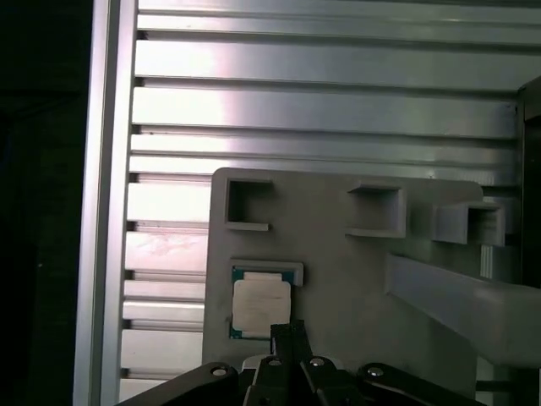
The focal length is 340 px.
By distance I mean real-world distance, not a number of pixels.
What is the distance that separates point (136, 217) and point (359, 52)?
0.753 ft

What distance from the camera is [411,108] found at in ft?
0.91

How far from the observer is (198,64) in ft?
0.91

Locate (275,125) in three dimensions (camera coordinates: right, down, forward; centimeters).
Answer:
(0.6, -6.6, 27.6)

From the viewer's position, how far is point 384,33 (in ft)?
0.91

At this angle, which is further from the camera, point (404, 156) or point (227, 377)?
point (404, 156)

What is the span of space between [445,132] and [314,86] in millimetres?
114

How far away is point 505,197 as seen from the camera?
0.27m

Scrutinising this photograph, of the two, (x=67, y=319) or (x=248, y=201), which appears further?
(x=67, y=319)

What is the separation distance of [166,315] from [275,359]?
0.18 m

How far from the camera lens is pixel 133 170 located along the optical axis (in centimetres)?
27.6

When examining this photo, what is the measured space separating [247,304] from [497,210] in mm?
189

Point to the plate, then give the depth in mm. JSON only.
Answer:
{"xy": [338, 280], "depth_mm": 266}

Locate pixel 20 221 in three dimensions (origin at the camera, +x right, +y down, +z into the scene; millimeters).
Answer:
(-830, 49, 1110)

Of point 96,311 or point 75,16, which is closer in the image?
point 96,311

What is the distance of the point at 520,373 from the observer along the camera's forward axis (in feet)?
0.87

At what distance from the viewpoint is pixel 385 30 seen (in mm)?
278

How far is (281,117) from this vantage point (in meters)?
0.28
